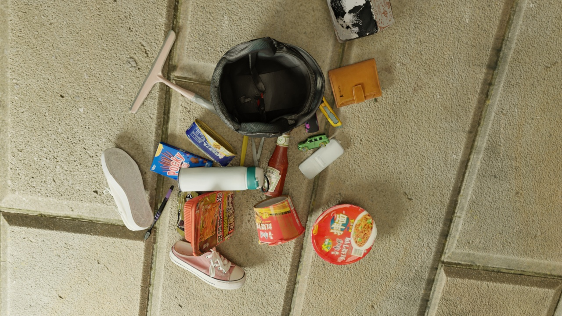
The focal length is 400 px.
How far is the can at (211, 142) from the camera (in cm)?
109.9
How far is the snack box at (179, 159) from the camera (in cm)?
113.3
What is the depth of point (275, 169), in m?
1.100
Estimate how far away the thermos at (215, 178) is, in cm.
109.1
